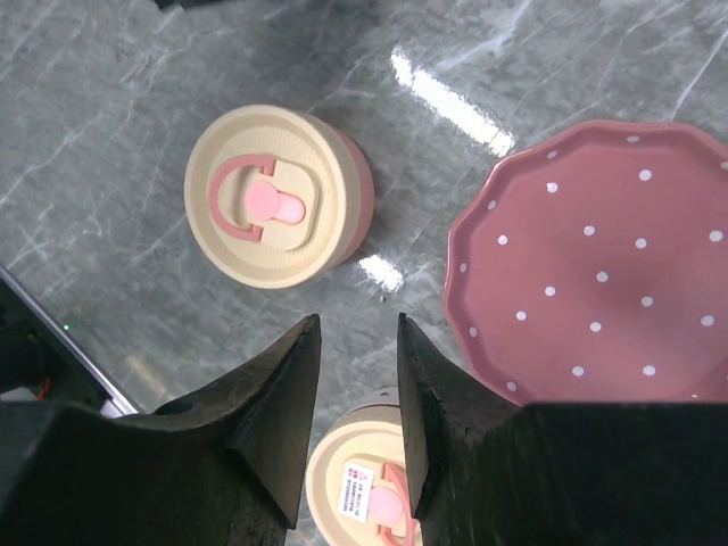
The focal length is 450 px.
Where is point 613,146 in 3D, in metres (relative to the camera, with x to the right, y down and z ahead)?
(0.142, -0.073, 0.262)

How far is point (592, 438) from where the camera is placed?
33 millimetres

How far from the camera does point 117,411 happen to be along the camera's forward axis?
0.451m

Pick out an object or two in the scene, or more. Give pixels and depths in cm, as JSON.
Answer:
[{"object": "red dotted plate", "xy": [603, 262], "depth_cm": 27.6}]

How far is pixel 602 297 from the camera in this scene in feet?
0.915

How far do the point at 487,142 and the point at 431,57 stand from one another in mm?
69

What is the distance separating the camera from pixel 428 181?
314 millimetres

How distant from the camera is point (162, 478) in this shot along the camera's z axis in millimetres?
50

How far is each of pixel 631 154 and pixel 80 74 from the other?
1.498 feet

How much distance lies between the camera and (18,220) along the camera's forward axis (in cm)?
46.1

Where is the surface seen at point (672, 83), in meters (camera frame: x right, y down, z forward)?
(0.175, -0.109, 0.258)

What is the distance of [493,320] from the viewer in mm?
304

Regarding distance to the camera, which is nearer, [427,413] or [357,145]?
[427,413]

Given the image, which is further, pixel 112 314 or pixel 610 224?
pixel 112 314

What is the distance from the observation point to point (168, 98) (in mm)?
376

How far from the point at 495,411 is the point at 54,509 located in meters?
0.060

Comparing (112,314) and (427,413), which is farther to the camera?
(112,314)

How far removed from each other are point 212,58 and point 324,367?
265 mm
